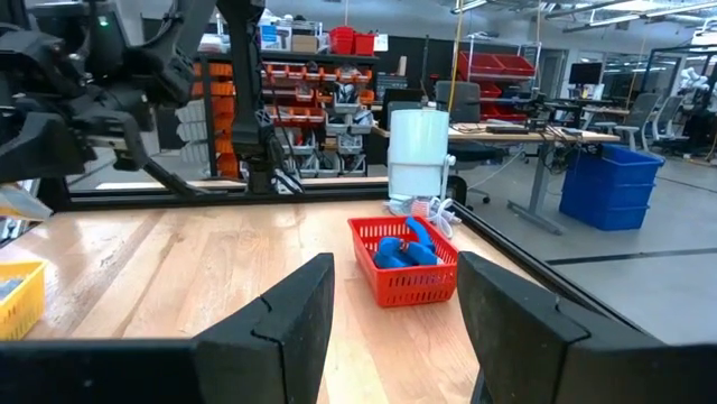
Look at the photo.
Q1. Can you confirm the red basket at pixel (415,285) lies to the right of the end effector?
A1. Yes

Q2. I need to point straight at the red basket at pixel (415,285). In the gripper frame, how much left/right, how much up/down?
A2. Right by 4.9 centimeters, down by 17.4 centimeters

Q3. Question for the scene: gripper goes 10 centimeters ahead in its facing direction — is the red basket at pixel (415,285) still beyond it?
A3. Yes

